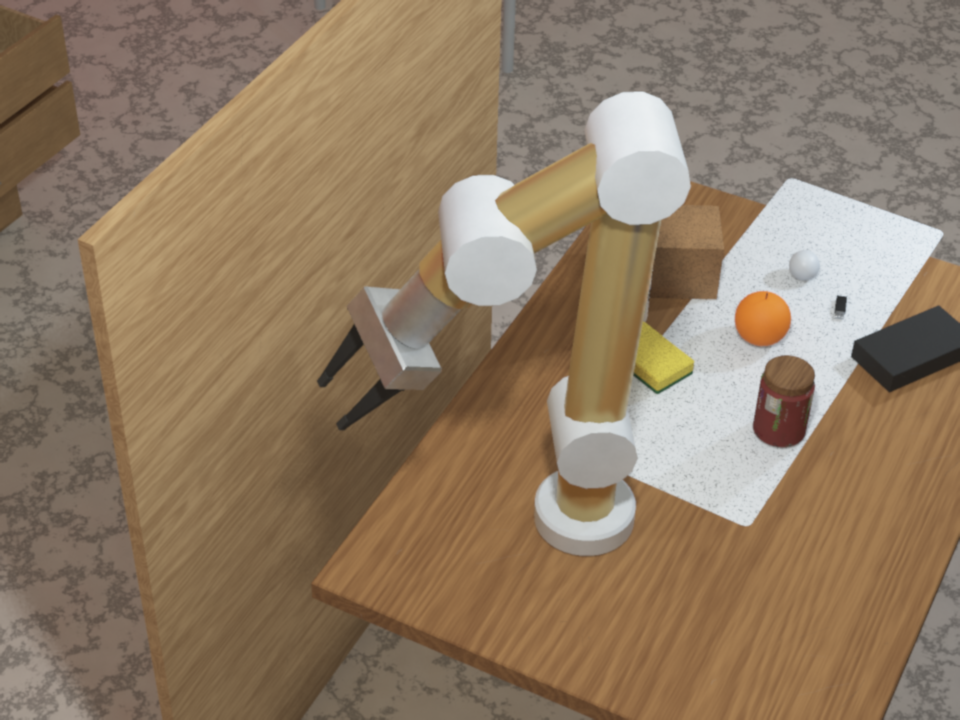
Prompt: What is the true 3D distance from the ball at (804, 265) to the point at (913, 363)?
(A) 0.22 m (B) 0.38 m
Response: (A)

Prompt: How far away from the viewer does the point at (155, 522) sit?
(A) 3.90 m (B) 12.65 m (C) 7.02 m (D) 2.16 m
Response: (D)

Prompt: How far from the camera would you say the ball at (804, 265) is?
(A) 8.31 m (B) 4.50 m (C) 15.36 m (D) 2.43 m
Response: (D)

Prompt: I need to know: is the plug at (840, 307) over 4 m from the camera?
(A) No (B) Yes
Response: (A)

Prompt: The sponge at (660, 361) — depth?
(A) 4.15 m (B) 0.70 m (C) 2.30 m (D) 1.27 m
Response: (C)

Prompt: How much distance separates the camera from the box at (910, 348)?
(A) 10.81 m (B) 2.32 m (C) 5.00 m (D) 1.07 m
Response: (B)

